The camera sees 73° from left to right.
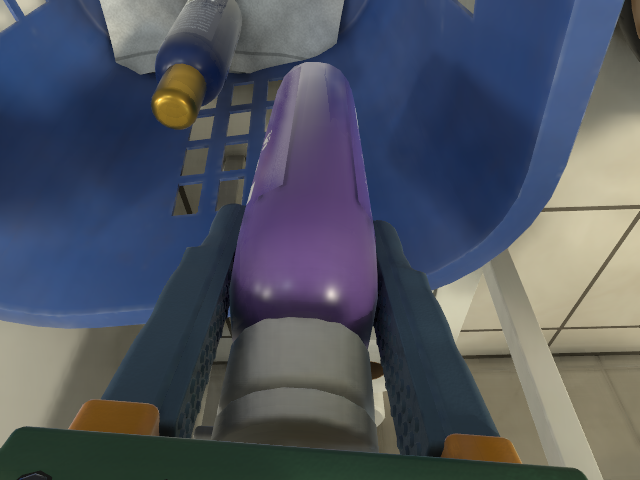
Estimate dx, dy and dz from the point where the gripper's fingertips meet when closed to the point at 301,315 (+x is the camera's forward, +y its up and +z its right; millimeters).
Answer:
(-65, -21, 1)

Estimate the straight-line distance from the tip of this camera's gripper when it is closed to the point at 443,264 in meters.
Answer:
0.12

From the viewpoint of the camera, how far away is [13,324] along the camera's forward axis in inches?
13.87

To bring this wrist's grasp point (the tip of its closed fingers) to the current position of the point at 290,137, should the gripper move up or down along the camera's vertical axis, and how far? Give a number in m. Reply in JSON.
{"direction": "up", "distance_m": 0.032}

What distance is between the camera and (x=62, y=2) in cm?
37.2

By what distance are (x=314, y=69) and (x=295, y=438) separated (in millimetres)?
173

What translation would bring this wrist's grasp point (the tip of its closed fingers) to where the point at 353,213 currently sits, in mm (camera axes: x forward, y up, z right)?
(-51, 4, 14)

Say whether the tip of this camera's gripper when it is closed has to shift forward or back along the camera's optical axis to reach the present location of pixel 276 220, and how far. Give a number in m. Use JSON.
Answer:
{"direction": "back", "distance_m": 0.059}

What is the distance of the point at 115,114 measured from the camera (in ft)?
1.27

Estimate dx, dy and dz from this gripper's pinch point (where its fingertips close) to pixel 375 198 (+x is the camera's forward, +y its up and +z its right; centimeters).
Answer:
(13.6, 2.6, 4.5)

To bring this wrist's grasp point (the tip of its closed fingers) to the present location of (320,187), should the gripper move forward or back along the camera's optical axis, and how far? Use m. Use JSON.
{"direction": "back", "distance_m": 0.048}

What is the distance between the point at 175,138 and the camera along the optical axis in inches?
14.83

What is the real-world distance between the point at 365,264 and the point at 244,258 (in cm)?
3.1

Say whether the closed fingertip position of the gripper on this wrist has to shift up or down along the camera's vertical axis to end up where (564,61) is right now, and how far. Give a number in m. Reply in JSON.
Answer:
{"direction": "up", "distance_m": 0.065}

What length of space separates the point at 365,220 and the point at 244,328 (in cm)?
4.4

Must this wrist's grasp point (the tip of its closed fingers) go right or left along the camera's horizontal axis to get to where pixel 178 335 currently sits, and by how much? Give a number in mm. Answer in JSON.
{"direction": "left", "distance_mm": 25}

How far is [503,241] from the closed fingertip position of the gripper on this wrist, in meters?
0.13

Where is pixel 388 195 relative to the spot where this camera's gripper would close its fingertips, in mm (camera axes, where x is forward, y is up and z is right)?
(131, 28, 53)

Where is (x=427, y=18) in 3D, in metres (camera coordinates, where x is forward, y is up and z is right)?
(0.288, 0.149, 0.072)

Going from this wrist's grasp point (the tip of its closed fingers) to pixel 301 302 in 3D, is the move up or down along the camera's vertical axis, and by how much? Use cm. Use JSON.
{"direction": "down", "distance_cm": 1.8}
